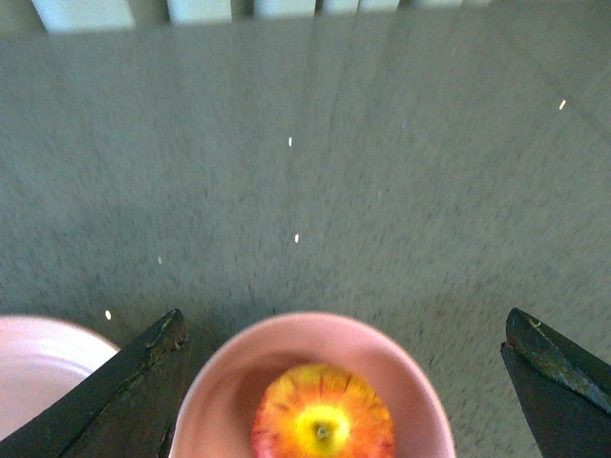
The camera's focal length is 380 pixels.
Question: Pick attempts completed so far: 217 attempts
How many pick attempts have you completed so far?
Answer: 217 attempts

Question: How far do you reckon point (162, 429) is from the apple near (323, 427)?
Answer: approx. 9.8 centimetres

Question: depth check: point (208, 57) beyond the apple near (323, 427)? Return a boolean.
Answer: true

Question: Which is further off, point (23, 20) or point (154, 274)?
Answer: point (23, 20)

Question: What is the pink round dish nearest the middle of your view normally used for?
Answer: It is normally used for holding or serving food.

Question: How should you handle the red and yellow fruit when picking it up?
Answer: Grip it gently to avoid bruising.

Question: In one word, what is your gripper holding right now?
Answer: Nothing

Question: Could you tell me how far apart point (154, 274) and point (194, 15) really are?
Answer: approx. 32.7 centimetres

